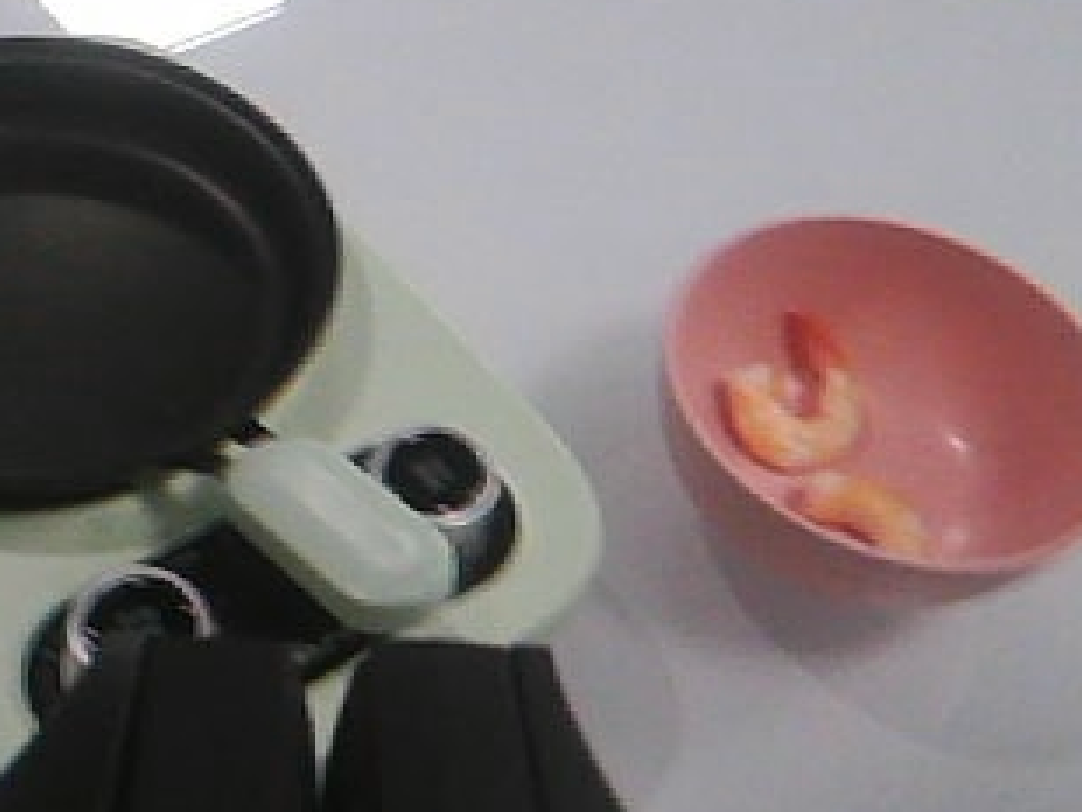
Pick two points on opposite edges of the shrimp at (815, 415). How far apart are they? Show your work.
Real size ≈ 3.7 cm
Endpoints: (763, 364), (850, 450)
Size in pixels = √((850 − 763)² + (450 − 364)²) = 122 px
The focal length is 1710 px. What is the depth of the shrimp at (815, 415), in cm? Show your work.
Depth = focal length × real size / size in pixels = 1710 × 3.7 / 122 = 51.9 cm
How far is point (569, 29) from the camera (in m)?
0.679
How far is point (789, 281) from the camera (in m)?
0.542
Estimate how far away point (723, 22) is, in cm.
69.4
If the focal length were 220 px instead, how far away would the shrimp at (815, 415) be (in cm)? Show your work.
Depth = focal length × real size / size in pixels = 220 × 3.7 / 122 = 6.7 cm
